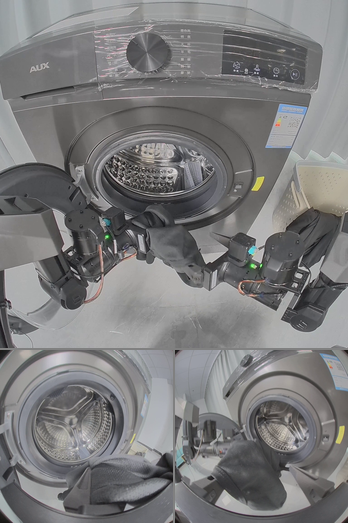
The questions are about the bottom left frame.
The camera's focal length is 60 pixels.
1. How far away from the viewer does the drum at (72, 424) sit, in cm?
Looks like 39.6cm.
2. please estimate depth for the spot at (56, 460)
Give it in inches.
8.7in or so.
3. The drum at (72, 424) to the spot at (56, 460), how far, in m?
They're about 0.255m apart.
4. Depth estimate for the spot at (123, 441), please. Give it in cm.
Around 22.0cm.
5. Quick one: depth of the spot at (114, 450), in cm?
Somewhere near 22.7cm.
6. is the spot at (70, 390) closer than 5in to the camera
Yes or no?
No
